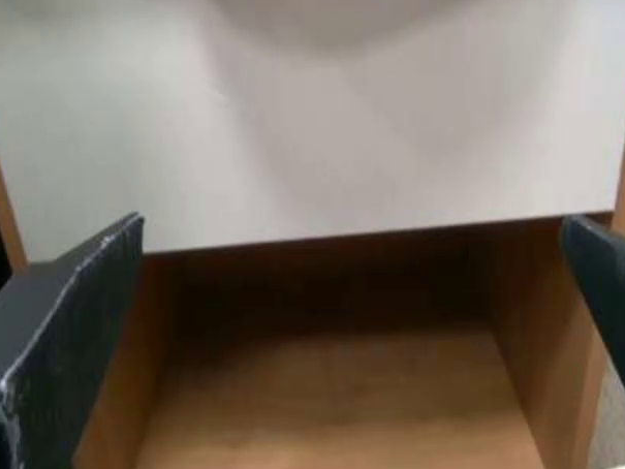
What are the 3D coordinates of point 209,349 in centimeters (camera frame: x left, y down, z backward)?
(11.5, 9.6, -56.1)

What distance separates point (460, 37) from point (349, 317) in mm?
359

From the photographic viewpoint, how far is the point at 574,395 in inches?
14.33

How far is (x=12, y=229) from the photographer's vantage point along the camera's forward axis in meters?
0.294

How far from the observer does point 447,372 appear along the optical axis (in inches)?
20.17

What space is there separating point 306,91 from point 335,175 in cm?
3.9

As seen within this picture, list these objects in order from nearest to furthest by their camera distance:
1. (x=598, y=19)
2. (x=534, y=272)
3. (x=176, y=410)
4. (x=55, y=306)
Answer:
(x=55, y=306), (x=598, y=19), (x=534, y=272), (x=176, y=410)

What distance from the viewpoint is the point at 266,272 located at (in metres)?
0.647

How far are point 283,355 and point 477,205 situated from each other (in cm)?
30.7

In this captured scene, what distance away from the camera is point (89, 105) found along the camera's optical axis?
0.265 meters

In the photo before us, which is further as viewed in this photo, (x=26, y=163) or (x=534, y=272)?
(x=534, y=272)

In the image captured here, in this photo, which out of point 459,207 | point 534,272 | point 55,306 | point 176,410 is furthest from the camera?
point 176,410

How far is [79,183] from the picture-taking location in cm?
28.2

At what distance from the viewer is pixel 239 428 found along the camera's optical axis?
1.587ft

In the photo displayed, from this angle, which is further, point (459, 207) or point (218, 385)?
point (218, 385)

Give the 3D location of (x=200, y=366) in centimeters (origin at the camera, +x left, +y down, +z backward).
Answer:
(12.0, 10.6, -54.4)

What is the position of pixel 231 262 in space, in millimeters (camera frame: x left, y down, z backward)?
(106, 28, -666)

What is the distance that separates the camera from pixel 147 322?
50.9 centimetres

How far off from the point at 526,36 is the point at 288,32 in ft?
0.390

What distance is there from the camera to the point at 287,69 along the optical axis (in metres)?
0.257

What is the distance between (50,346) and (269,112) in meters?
0.192

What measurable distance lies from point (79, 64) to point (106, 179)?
0.049 metres
